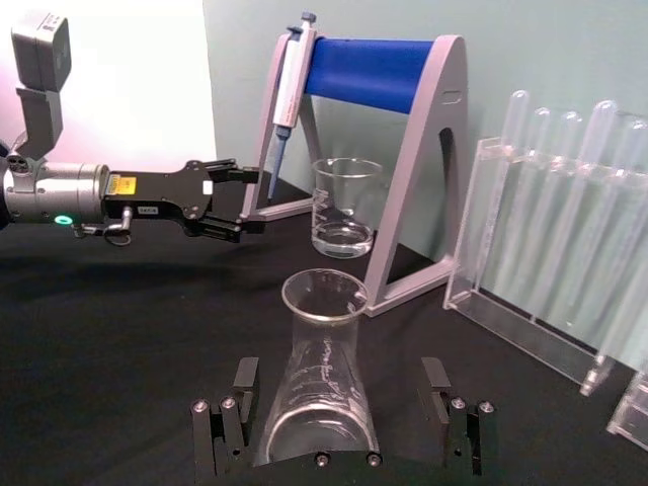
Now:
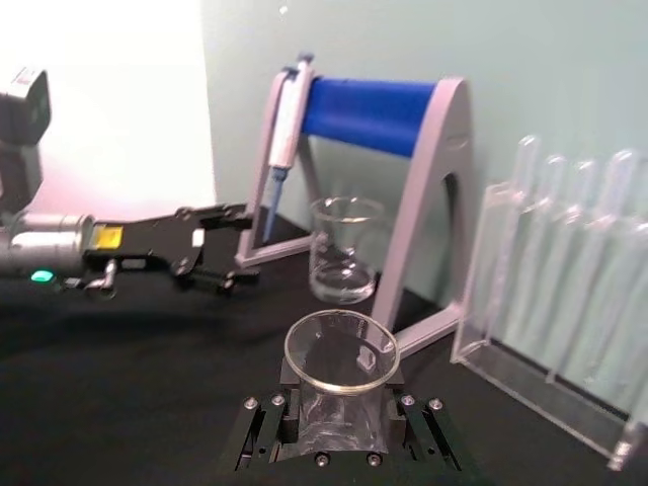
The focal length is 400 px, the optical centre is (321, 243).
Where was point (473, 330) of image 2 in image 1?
[464, 281]
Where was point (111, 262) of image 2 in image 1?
[127, 209]
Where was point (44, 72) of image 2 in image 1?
[66, 20]
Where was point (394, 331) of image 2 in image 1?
[389, 280]
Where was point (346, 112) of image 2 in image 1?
[348, 71]
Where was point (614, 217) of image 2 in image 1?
[594, 164]
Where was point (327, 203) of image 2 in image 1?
[328, 162]
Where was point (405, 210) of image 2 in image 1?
[402, 162]
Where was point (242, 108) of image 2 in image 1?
[243, 73]
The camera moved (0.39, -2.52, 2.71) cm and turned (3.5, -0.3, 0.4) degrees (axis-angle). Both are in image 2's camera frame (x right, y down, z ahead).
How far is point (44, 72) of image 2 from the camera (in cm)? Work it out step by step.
In image 1: (66, 20)
Lens distortion: small
With the camera's turn undone = (66, 20) rotated by (-3.5, 0.3, -0.4) degrees = (75, 53)
Disparity in x = 75 - 44 = 31 px
Pixels from centre = 75 - 321 = -246 px
Depth = (focal length * move right - pixels from centre * move ahead) / disparity = (400 * 0.39 - (-246) * 2.71) / 31 = (156 - (-666.66)) / 31 = 822.66 / 31 = 26.5 cm
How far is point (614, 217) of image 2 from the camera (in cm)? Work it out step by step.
In image 1: (594, 164)
Lens distortion: small
With the camera's turn undone = (594, 164) rotated by (-3.5, 0.3, -0.4) degrees = (594, 187)
Disparity in y = 187 - 217 = -30 px
Pixels from centre = 187 - 243 = -56 px
Depth = (focal length * move down - pixels from centre * move ahead) / disparity = (400 * (-2.52) - (-56) * 2.71) / (-30) = (-1008 - (-151.76)) / (-30) = -856.24 / (-30) = 28.5 cm
